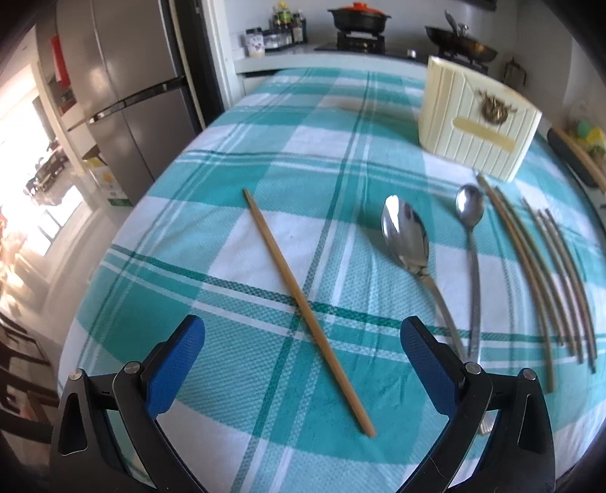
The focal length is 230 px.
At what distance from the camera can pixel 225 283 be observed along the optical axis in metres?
0.172

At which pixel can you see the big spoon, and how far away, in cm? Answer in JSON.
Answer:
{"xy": [407, 237], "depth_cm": 16.6}

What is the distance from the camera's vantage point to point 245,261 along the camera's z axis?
0.597ft

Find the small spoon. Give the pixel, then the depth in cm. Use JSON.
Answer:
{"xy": [470, 209], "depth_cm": 18.5}

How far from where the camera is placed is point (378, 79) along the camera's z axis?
18.90 inches

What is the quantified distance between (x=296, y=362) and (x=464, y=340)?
0.398 feet

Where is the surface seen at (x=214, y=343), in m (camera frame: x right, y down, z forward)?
(-0.059, 0.063, 0.144)

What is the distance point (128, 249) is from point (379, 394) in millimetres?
259

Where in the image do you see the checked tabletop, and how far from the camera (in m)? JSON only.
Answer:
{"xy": [235, 152], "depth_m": 0.281}

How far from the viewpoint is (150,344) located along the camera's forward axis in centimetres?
14.2

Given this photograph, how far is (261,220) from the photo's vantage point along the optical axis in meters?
0.204

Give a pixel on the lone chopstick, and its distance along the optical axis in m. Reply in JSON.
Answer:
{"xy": [307, 311], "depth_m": 0.153}

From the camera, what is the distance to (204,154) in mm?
287

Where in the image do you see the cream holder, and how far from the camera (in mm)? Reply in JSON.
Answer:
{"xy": [477, 118], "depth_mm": 186}

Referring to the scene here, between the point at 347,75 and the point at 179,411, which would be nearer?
the point at 179,411

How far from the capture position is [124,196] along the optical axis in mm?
1331

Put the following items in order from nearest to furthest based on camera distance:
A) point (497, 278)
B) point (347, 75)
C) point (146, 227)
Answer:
point (497, 278)
point (146, 227)
point (347, 75)

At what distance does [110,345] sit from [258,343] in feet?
0.449

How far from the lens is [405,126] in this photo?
0.306 meters

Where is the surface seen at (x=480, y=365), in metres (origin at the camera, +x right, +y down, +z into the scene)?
(0.130, 0.082, 0.117)

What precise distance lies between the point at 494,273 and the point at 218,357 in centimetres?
23.5
